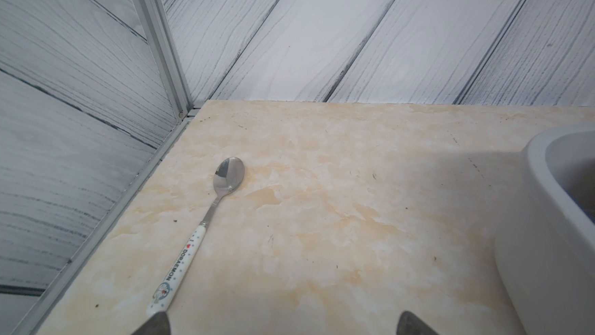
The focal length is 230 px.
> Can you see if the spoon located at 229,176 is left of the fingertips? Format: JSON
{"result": true}
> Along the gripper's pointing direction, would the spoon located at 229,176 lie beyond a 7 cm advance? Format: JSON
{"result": true}
